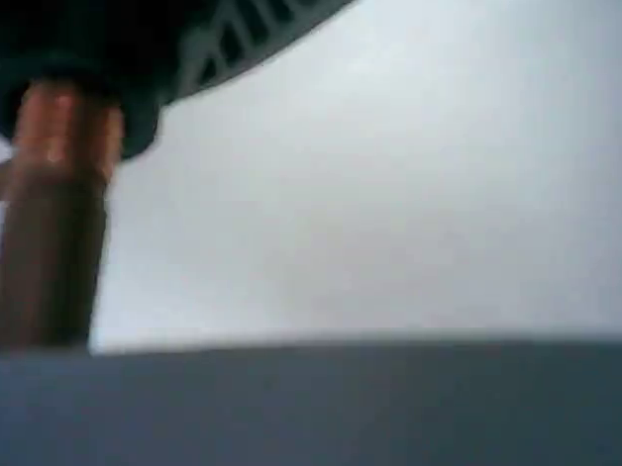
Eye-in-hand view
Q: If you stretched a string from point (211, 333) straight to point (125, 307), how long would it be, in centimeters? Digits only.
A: 5.0
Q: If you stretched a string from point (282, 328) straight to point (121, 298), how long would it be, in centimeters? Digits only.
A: 9.2
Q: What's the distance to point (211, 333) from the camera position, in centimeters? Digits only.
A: 25.1
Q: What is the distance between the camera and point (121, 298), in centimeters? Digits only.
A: 25.4
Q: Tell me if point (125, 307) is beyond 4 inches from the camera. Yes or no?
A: yes
